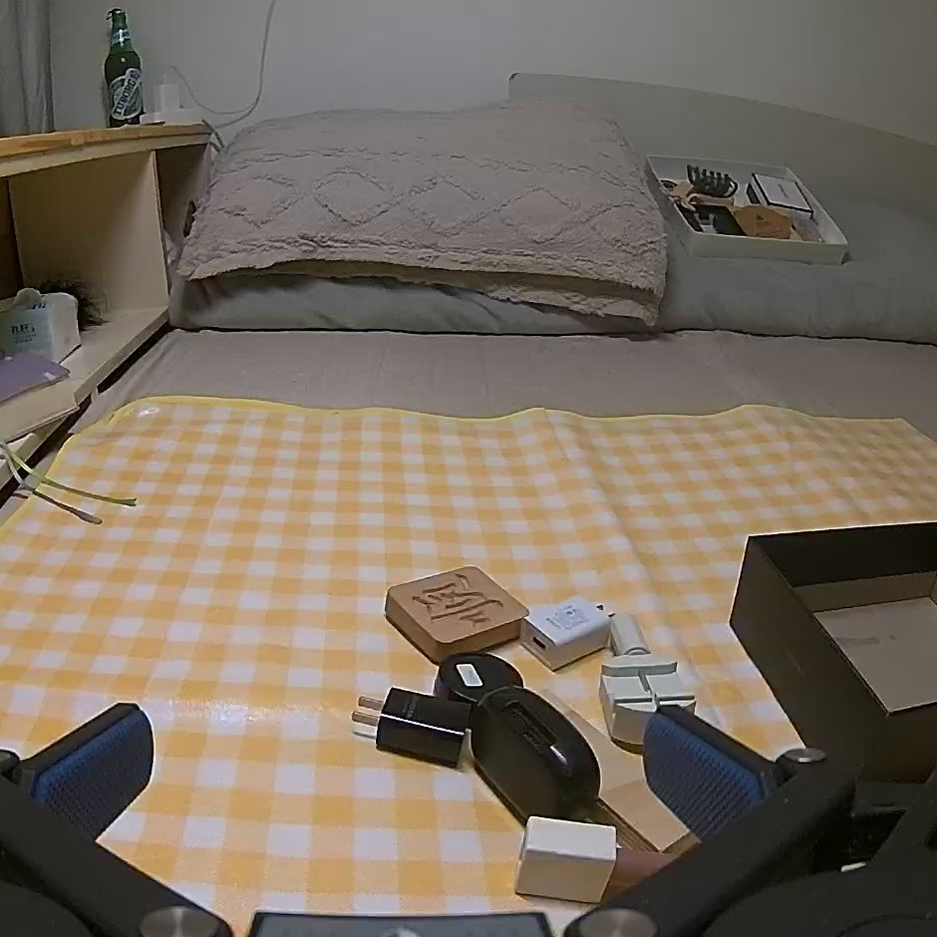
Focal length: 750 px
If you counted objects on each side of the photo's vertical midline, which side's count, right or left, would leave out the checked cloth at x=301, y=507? Right
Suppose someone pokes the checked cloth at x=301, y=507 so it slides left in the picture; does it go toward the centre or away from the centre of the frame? Away from the centre
